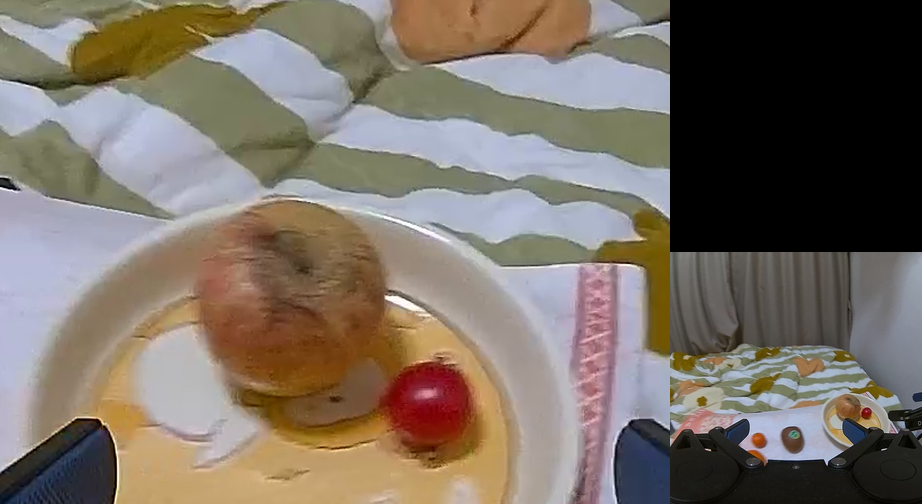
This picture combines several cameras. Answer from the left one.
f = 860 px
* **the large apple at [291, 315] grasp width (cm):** 6.7
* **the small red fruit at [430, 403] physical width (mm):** 33
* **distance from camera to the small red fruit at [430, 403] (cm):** 30.0
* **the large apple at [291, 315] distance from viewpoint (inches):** 11.2
